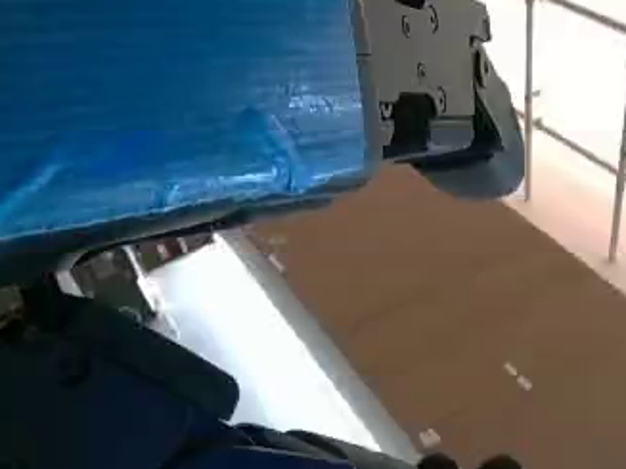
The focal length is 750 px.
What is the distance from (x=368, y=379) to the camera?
236.1 cm

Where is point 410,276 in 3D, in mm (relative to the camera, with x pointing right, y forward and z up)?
(352, 2673, -152)

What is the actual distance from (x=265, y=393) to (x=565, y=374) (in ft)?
3.43

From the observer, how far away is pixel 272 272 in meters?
2.87

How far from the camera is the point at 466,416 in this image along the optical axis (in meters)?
2.17

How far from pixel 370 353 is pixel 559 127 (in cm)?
147.3

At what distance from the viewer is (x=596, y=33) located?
2930mm

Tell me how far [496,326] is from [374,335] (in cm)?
40.8

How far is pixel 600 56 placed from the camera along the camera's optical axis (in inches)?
116.01

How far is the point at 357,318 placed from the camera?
8.448ft

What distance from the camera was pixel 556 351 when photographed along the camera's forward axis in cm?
228.0

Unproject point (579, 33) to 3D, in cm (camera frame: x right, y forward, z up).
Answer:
(106.3, 300.8, 79.9)

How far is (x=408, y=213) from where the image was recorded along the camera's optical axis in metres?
2.95

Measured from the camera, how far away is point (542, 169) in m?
3.43

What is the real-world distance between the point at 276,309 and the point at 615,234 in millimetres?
1430

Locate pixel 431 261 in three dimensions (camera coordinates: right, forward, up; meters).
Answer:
(0.433, 2.712, -0.099)
